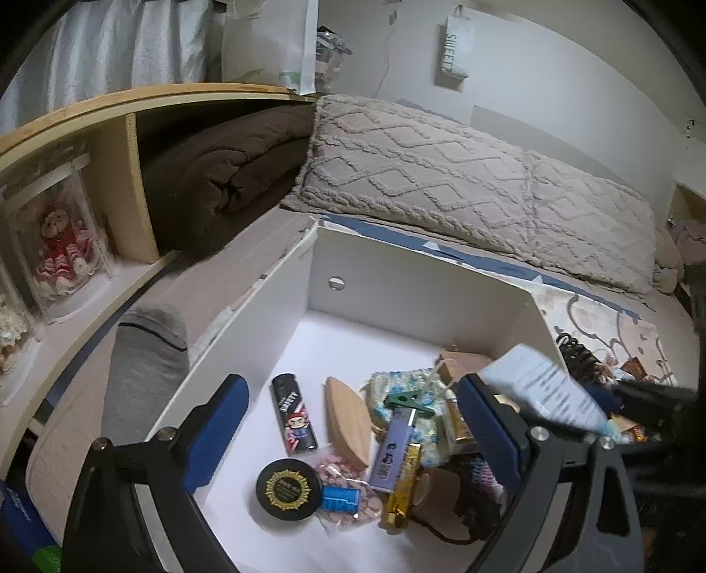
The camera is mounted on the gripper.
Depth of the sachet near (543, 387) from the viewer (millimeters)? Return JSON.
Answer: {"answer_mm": 121}
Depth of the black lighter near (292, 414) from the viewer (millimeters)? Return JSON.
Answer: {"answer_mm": 219}
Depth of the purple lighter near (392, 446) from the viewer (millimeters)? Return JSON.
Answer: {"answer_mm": 199}
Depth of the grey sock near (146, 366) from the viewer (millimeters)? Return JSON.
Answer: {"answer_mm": 158}
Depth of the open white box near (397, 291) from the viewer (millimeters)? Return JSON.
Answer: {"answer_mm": 307}
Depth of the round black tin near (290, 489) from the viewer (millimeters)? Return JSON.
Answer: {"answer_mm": 150}
